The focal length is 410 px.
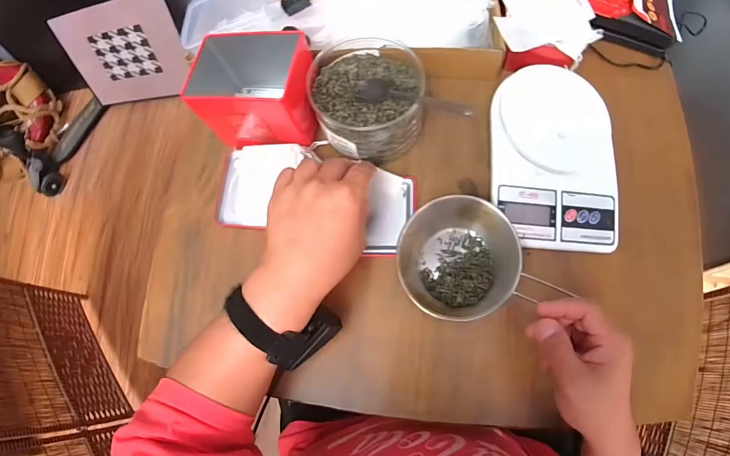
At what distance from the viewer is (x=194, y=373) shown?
0.313 meters

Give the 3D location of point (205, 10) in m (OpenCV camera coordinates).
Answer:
(-0.225, -0.314, 0.498)

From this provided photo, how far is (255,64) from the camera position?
0.481 meters

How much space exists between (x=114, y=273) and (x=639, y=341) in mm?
1471

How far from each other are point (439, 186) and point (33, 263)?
1.662m

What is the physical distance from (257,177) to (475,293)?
267 mm

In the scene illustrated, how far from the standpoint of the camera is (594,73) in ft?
1.525

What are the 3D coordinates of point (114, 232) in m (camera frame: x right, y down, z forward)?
(-0.911, 0.021, 1.297)

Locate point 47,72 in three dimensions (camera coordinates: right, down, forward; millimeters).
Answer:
(-1408, -696, 1326)

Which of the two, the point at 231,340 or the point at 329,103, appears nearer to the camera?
the point at 231,340

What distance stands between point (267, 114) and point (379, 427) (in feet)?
1.212

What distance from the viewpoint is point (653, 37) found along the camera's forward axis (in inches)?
17.16

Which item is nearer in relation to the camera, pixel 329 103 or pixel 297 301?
pixel 297 301

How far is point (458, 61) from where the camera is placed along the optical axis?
44.0 centimetres

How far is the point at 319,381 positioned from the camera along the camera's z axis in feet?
1.348

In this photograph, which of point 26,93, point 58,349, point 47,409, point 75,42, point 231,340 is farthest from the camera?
point 26,93

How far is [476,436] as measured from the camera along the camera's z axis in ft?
1.301

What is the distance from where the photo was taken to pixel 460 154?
456 millimetres

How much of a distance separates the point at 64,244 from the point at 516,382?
1590 millimetres

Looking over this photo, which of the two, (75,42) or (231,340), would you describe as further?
(75,42)

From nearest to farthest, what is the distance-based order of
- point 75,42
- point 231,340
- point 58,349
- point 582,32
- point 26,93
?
point 231,340
point 582,32
point 58,349
point 75,42
point 26,93

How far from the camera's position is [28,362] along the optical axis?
0.765 meters

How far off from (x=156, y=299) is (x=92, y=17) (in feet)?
3.750
